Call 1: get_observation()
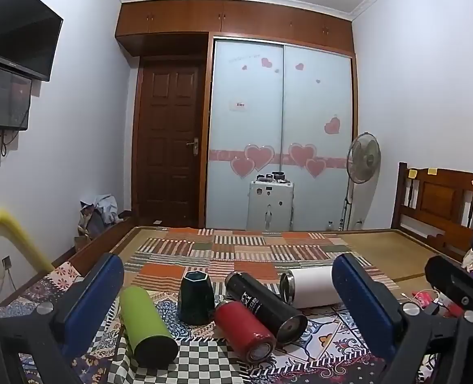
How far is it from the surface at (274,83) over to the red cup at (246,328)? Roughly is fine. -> approx. 8 ft
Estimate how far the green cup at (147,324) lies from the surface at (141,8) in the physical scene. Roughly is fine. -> approx. 9 ft
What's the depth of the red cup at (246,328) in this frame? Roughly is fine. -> approx. 1 ft
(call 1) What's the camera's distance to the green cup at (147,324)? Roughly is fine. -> approx. 1 ft
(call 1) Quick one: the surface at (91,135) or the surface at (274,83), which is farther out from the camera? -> the surface at (274,83)
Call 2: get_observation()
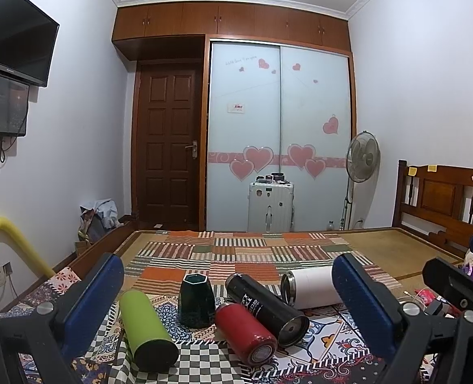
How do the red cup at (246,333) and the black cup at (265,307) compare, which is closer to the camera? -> the red cup
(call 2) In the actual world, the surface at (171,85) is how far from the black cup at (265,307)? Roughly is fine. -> approx. 10 ft
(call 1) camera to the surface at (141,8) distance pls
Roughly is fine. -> approx. 7 ft
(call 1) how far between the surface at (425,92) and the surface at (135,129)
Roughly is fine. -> approx. 10 ft
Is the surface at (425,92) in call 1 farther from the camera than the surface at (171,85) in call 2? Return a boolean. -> false
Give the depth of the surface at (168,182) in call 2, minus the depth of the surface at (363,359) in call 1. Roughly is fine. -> 9 ft
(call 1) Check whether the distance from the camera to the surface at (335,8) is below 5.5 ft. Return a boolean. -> false
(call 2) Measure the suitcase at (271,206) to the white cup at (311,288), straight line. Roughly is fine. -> approx. 5 ft
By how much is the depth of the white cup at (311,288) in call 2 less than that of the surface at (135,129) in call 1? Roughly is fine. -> 8 ft
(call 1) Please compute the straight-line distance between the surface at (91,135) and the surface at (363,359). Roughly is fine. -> approx. 8 ft
